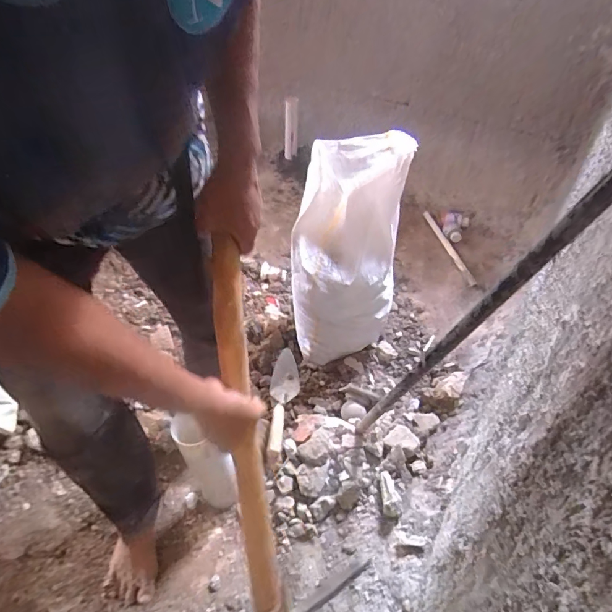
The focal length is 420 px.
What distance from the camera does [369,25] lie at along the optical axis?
143.2 cm

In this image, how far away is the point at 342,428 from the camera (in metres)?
1.05

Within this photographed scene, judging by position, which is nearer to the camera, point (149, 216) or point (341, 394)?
point (149, 216)

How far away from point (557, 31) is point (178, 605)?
5.585ft

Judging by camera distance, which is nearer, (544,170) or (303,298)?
(303,298)

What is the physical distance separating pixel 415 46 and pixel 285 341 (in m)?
1.08

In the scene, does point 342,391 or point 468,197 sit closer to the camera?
point 342,391

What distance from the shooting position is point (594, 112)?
1264mm

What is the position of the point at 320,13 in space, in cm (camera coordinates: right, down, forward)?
(5.0, -100.4, 144.0)

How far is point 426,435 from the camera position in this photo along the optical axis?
105.3 cm

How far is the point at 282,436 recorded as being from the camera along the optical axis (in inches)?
39.97

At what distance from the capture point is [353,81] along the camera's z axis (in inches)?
62.33

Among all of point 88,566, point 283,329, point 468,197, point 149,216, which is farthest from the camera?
point 468,197

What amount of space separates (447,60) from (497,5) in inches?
7.98

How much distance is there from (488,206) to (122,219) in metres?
1.44

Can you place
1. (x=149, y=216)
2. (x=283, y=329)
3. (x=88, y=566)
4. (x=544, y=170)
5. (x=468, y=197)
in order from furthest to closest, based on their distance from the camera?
(x=468, y=197)
(x=544, y=170)
(x=283, y=329)
(x=88, y=566)
(x=149, y=216)

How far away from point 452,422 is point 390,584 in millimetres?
401

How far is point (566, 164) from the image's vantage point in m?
1.42

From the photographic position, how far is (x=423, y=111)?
1.52 m

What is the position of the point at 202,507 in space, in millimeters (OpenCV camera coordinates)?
(-238, 463, 963)

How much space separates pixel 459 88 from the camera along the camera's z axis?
4.631ft

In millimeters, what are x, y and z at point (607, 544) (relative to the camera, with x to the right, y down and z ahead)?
(162, 128, 225)

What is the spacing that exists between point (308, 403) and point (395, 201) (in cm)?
55.7
